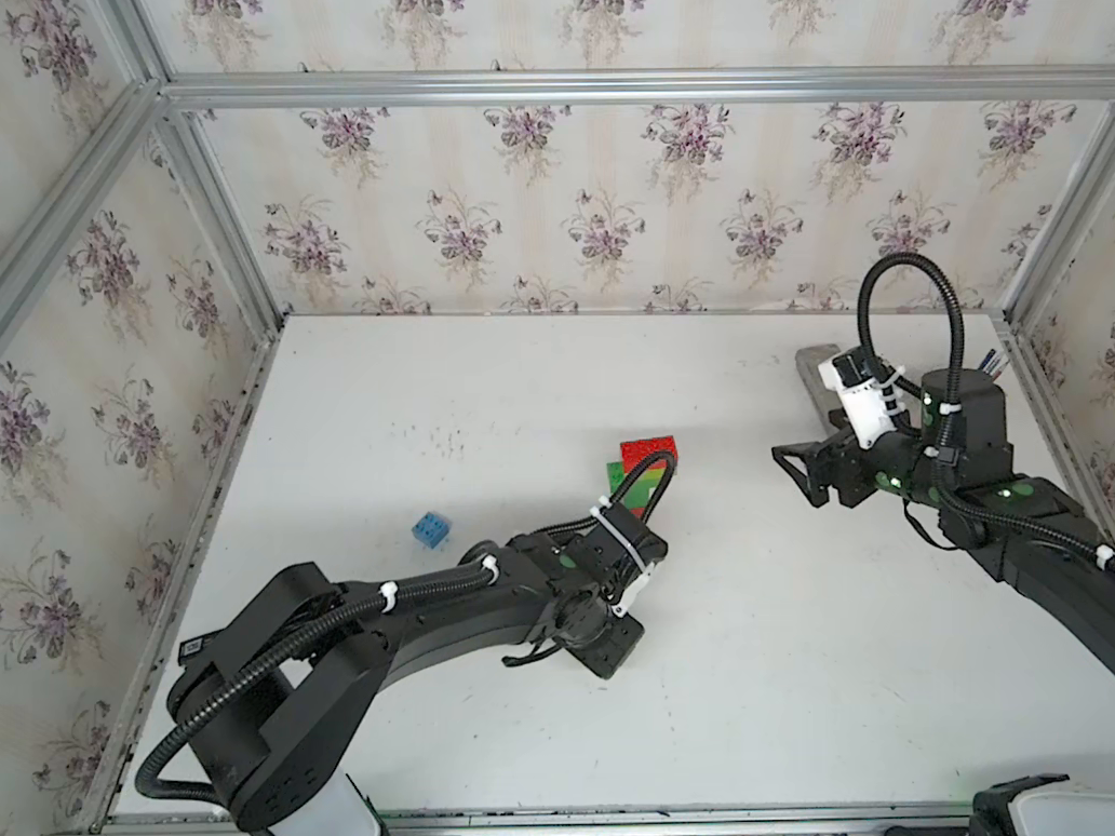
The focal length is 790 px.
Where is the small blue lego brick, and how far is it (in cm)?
(431, 527), 97.0 cm
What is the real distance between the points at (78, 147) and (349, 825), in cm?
73.2
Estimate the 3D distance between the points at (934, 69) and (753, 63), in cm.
22.1
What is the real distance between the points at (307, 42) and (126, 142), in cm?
23.4
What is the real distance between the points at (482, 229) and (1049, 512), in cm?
83.6
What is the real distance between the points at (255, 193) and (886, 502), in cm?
90.8
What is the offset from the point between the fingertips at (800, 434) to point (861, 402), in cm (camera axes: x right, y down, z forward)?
3.5, -3.6, -10.1
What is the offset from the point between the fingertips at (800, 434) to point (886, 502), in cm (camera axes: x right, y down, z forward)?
6.3, 6.0, -8.7
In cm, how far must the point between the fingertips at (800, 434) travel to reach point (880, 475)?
12.5
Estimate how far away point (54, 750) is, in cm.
79.2
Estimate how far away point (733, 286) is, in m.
1.24
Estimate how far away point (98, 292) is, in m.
0.87
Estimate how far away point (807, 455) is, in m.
0.74
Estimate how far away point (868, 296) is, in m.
0.66
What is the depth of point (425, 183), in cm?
108.3
